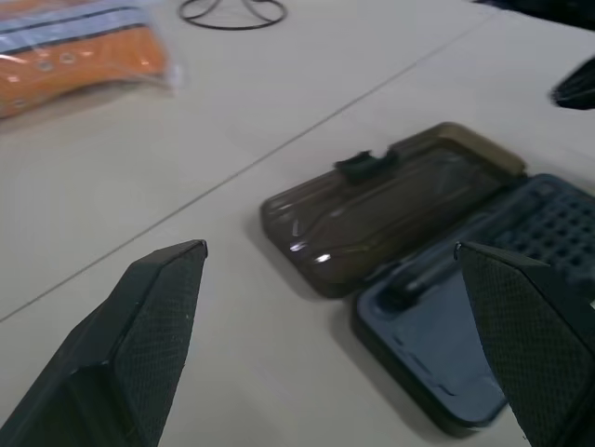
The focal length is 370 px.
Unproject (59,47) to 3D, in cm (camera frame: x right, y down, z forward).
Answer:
(-19.4, -14.4, 29.5)

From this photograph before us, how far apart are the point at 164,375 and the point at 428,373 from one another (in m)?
0.126

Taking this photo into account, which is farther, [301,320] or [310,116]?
[310,116]

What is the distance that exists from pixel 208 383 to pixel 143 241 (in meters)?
0.101

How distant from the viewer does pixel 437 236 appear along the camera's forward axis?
222 millimetres

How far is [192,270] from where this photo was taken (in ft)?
0.300

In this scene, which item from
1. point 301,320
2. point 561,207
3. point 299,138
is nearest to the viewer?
point 301,320

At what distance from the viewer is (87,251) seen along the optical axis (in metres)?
0.219

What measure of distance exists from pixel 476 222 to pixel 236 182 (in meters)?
0.161

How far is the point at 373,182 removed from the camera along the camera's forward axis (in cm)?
25.8

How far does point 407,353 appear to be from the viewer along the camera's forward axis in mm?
165

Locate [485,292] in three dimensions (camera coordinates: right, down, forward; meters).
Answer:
(0.045, 0.016, 0.087)

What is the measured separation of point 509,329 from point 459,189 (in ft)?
0.644

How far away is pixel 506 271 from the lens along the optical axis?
0.079 meters

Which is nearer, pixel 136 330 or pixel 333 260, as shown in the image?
pixel 136 330

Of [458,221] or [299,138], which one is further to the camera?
[299,138]

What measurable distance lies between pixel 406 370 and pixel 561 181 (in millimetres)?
193

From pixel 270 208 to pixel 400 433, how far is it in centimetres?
13.9

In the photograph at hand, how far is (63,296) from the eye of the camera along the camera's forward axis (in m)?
0.198

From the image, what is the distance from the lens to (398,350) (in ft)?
0.545

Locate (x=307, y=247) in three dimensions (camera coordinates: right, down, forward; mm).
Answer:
(6, 12, 211)

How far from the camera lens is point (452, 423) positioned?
5.86 inches

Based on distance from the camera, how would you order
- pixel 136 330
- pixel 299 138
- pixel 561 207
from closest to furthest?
pixel 136 330 < pixel 561 207 < pixel 299 138
